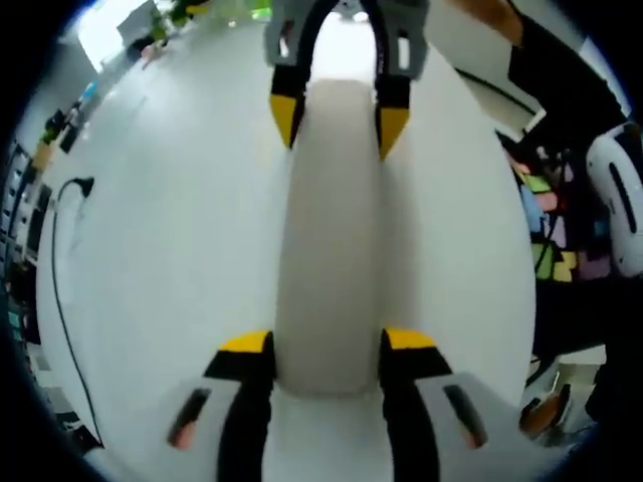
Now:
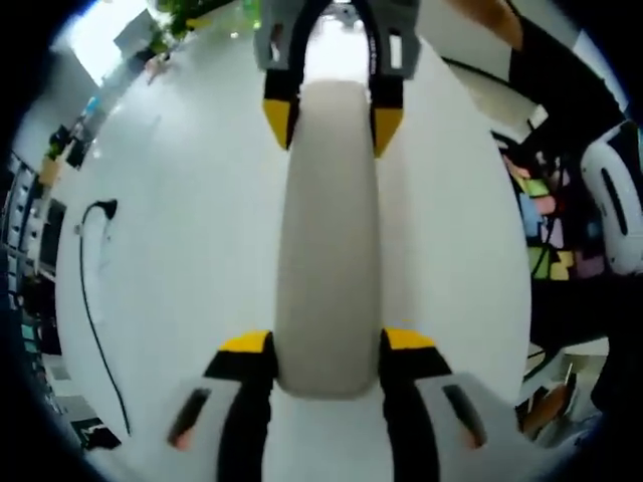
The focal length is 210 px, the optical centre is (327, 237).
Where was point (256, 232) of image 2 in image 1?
[234, 220]
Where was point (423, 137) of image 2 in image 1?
[425, 130]
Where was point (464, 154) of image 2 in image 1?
[468, 151]
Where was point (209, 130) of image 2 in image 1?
[200, 115]
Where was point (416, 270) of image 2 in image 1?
[414, 273]
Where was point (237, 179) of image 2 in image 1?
[221, 163]
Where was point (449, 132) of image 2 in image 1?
[453, 128]
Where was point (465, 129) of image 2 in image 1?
[469, 127]
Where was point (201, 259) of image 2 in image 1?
[174, 247]
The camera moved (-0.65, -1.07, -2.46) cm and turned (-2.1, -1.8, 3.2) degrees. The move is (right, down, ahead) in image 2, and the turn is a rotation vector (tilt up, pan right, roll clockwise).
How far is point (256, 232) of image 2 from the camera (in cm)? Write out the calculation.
Same point in image 1: (234, 220)
Lens distortion: too large to triangulate
Depth by eye ≈ 18.0 cm
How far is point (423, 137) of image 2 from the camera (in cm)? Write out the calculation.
Same point in image 1: (425, 130)
Lens distortion: too large to triangulate
Depth by eye ≈ 19.9 cm
